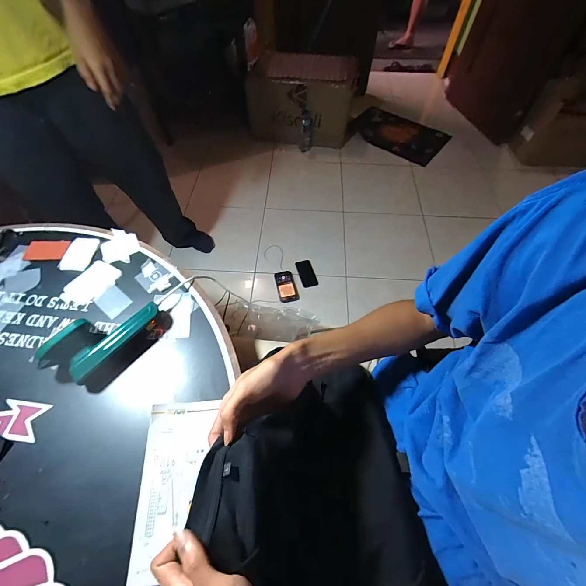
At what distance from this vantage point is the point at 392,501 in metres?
0.396

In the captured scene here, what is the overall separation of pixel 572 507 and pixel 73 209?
48.95 inches

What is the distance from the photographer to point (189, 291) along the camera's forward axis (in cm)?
58.5

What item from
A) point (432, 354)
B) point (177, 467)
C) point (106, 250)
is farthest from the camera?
point (106, 250)

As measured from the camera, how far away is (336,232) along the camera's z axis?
1.458 metres

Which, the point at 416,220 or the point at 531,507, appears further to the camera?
the point at 416,220

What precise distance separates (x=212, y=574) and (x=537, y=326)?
1.171 ft

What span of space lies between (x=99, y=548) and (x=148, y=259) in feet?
1.553

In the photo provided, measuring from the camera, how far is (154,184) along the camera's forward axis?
3.436 ft

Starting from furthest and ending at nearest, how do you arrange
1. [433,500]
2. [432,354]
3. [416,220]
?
[416,220], [432,354], [433,500]

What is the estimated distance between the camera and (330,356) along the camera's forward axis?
0.409 meters

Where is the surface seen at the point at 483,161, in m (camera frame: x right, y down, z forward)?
(1.089, -0.751, 1.680)

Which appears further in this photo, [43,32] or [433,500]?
[43,32]

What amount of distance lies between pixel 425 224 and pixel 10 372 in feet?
5.137

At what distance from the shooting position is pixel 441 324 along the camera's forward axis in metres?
0.407

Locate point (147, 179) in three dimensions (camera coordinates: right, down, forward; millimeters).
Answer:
(-505, -394, 1017)

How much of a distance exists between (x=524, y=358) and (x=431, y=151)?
6.007 feet

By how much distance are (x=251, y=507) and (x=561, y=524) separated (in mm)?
264

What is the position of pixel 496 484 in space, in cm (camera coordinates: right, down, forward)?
(20.2, 19.1, 29.3)

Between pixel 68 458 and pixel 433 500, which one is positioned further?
pixel 68 458

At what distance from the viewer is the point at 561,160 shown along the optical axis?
1.626 metres

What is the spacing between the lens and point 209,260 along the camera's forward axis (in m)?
1.344

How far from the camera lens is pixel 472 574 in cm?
35.7
